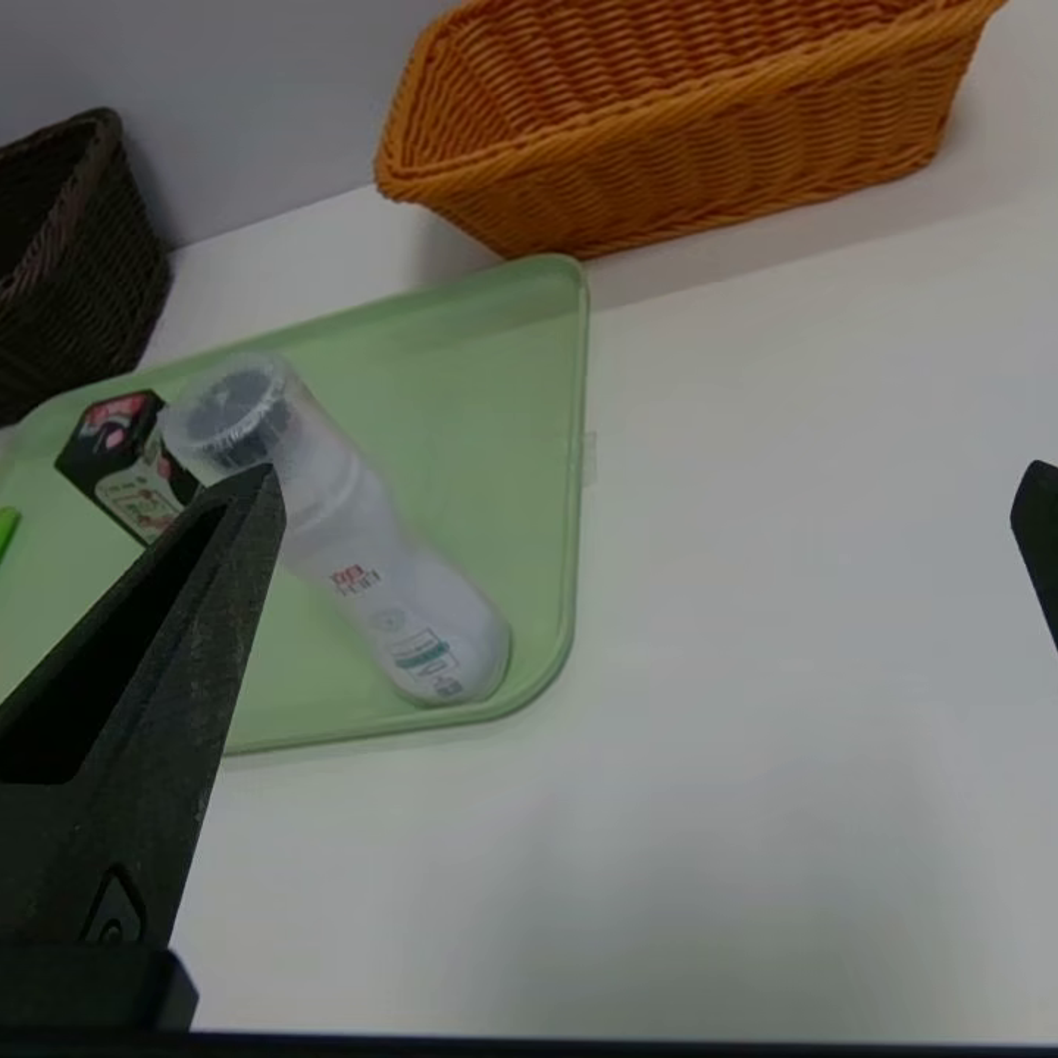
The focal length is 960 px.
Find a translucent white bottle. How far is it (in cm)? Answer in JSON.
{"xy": [244, 420], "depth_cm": 24.1}
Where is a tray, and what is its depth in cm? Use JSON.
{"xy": [441, 369], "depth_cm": 47.4}
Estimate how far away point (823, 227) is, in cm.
43.6
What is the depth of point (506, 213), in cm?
45.3
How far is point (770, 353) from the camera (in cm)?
40.1
